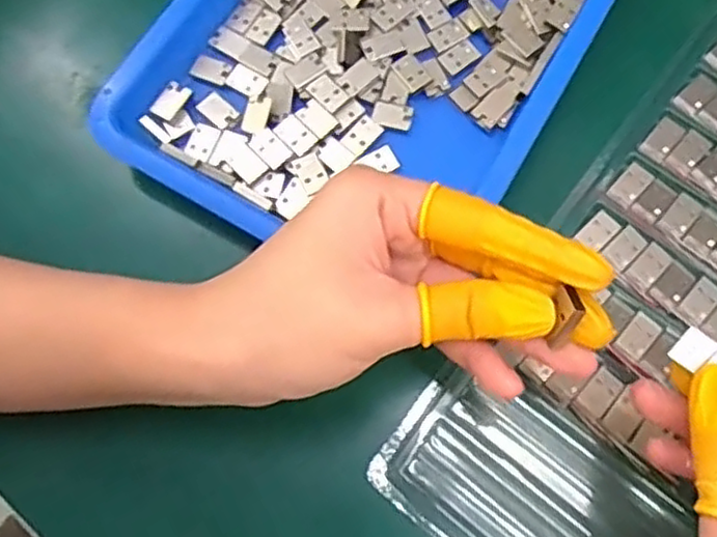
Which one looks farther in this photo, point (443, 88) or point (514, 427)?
point (443, 88)

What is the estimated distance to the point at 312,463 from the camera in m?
0.308

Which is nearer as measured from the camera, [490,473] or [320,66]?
[490,473]

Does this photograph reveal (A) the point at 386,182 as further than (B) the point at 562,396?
No

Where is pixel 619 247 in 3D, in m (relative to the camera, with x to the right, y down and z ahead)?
(0.110, -0.009, 0.300)

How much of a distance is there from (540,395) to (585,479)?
1.42 inches

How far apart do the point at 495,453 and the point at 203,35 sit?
0.746 feet

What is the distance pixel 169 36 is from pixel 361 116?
0.094 metres

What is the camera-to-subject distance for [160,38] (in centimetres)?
32.7

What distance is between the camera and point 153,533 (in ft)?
0.994

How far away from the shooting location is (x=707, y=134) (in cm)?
31.1

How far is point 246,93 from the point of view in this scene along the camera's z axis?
0.336 m

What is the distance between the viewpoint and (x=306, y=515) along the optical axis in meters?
0.307

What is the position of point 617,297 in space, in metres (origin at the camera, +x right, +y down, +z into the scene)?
(0.108, 0.012, 0.298)

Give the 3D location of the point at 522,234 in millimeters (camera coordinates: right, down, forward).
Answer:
(51, -11, 222)

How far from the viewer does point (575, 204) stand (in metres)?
0.312

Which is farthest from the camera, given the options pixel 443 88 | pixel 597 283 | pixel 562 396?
pixel 443 88

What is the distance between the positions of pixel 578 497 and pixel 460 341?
10.0cm

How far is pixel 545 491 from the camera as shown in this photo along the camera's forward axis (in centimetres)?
29.2

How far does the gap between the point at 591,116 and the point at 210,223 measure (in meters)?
0.179

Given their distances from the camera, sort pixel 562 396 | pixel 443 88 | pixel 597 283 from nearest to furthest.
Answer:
1. pixel 597 283
2. pixel 562 396
3. pixel 443 88

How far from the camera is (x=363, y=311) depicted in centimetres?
22.4

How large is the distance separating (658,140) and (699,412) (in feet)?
0.475
